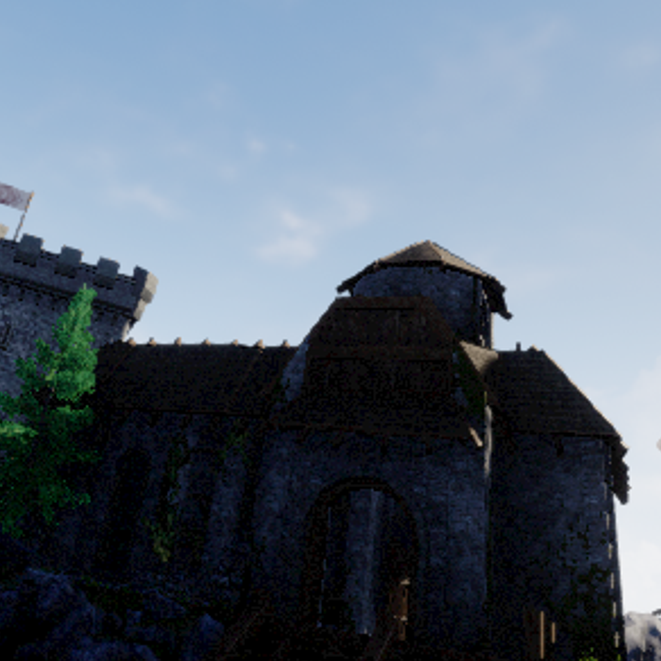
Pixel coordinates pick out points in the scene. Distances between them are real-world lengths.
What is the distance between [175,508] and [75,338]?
6857 millimetres

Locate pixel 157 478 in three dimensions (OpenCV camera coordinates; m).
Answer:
(-6.20, 4.93, 26.70)

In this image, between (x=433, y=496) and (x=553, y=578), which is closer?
(x=433, y=496)

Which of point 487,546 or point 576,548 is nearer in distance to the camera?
point 487,546

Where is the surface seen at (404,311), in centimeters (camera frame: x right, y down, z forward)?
(217, -77, 2279)

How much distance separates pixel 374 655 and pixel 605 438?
972 cm

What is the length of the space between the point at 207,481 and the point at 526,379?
1120 cm

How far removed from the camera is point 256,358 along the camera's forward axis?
93.3 feet

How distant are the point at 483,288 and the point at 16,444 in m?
17.8

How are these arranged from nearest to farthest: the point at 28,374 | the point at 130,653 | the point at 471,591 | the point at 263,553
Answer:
the point at 130,653 < the point at 471,591 < the point at 263,553 < the point at 28,374

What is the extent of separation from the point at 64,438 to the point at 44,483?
5.43 feet

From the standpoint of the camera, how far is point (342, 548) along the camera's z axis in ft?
96.9

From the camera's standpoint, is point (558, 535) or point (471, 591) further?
point (558, 535)

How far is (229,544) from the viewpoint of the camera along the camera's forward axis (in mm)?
24831

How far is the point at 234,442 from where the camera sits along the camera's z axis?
25.9 m

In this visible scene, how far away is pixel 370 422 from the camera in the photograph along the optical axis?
833 inches

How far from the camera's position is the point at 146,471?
87.9 ft

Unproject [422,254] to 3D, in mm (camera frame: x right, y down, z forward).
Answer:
(3375, -3044, 27685)

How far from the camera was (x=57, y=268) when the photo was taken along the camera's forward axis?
45.2 m

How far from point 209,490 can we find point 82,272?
2529cm

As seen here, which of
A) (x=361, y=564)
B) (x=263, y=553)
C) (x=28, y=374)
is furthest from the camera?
(x=361, y=564)

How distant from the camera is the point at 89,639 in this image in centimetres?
1676

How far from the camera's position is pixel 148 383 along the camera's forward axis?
28528mm
